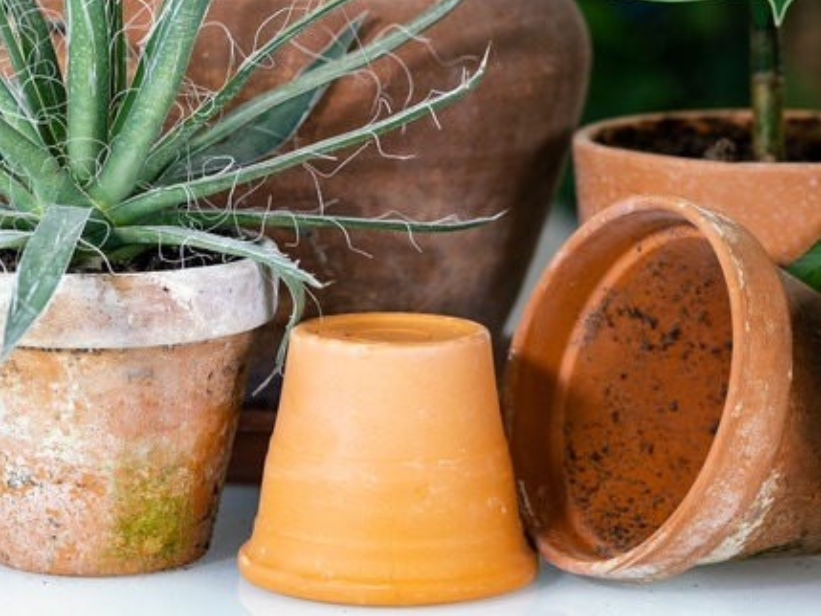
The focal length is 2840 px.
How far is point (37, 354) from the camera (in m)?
1.24
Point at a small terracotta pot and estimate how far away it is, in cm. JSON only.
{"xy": [764, 186], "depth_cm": 136.3}
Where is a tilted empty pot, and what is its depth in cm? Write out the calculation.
Pixel: (678, 404)
Edges: (575, 236), (777, 553)
Size in pixels = √((777 − 575)² + (553 − 236)²) = 376 px
True size ≈ 17.7 cm
Distance from the camera = focal length × true size / size in pixels = 2840 × 17.7 / 376 = 133.7 cm
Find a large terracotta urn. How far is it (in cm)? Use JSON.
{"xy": [431, 152], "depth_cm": 139.4}
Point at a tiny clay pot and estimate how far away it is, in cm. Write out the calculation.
Pixel: (387, 467)
Edges: (387, 601), (391, 314)
Size in pixels = √((391 − 387)² + (601 − 314)²) = 287 px
True size ≈ 12.6 cm
Distance from the camera = focal length × true size / size in pixels = 2840 × 12.6 / 287 = 124.7 cm
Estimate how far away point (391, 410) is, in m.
1.24
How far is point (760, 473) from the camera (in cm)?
121.8
